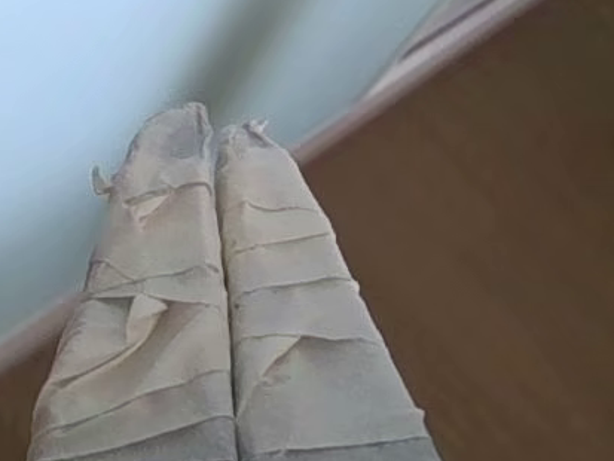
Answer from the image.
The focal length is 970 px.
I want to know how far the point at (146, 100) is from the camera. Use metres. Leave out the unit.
0.68
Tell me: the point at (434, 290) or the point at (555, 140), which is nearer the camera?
point at (434, 290)
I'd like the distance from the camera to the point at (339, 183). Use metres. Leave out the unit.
1.37
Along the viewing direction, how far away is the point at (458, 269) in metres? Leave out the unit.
1.39
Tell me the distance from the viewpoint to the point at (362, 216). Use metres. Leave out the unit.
1.36
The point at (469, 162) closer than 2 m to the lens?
yes
